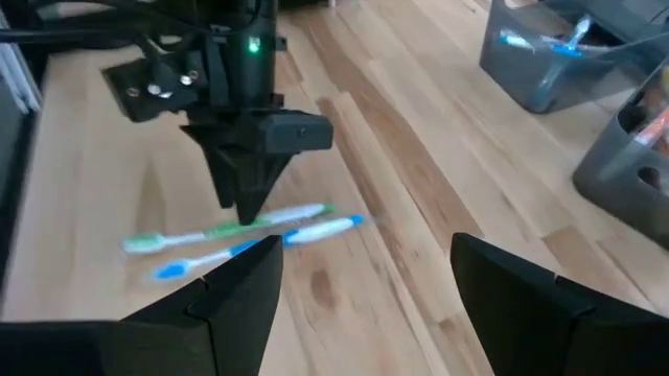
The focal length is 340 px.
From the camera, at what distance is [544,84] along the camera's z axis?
14.23 inches

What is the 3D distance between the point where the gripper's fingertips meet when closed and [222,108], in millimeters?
170

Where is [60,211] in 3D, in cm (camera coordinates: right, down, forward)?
(-27.8, 2.2, 33.2)

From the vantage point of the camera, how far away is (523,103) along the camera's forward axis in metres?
0.400

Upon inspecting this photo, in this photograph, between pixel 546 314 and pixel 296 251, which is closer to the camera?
pixel 546 314

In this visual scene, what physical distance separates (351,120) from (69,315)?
1.059ft

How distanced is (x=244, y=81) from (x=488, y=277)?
0.659ft

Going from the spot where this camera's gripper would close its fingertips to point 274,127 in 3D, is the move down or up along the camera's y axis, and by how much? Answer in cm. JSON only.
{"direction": "up", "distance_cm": 5.4}

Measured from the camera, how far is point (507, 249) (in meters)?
0.301

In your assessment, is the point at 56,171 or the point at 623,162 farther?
the point at 56,171

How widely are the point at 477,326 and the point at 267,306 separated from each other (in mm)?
56

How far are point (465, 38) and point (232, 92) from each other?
0.391 metres

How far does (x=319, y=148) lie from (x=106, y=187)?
0.864 ft

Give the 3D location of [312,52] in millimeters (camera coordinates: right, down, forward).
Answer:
(-41, -191, 475)

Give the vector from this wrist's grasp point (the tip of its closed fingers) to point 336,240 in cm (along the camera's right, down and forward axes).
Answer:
(-1.5, 2.9, 20.1)

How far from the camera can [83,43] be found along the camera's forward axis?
0.484 meters

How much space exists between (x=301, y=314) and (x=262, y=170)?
12.0 cm

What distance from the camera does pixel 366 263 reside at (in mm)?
297

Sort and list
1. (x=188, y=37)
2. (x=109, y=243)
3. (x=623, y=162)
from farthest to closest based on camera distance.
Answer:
(x=109, y=243)
(x=623, y=162)
(x=188, y=37)

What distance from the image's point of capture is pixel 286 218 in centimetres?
32.2

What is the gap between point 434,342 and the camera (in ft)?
0.852

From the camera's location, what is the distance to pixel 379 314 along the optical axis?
0.272 m

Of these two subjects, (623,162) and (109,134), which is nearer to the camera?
(623,162)

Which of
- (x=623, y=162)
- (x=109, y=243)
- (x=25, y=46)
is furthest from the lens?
(x=25, y=46)

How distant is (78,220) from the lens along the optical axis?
0.326 m

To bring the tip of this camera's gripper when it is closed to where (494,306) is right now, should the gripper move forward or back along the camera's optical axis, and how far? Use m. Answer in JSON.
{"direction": "back", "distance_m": 0.027}

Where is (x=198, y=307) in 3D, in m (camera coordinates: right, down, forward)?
(-0.026, 0.021, 0.061)
